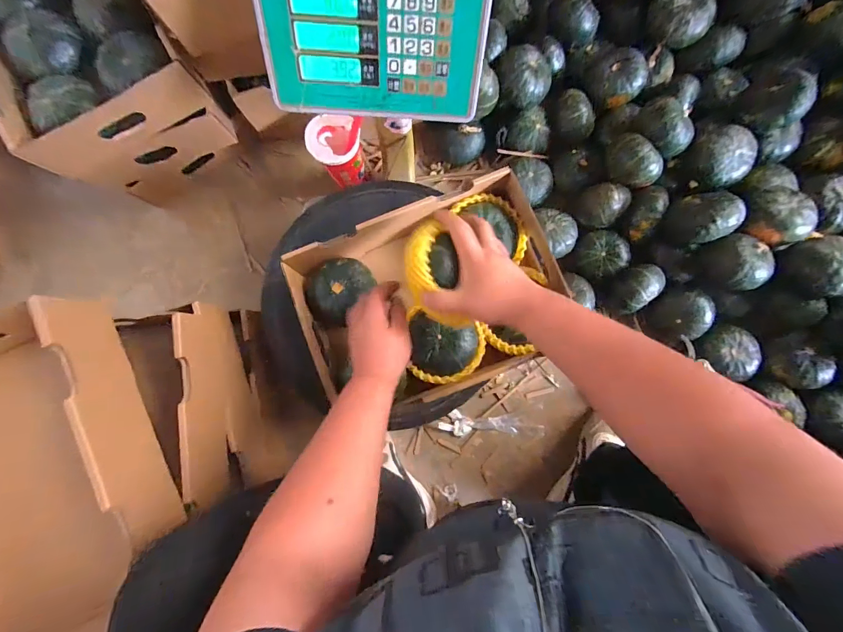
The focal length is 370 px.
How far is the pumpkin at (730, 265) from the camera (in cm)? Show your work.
Opposite edges: (695, 263), (775, 263)
Physical size ≈ 12.8 cm
Apparent size = 775 - 695 = 80 px
Distance = focal length · physical size / apparent size = 370 · 12.8 / 80 = 59.2 cm
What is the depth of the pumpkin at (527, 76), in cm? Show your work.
Opposite edges: (524, 44), (524, 109)
Physical size ≈ 11.1 cm
Apparent size = 109 - 44 = 65 px
Distance = focal length · physical size / apparent size = 370 · 11.1 / 65 = 63.2 cm
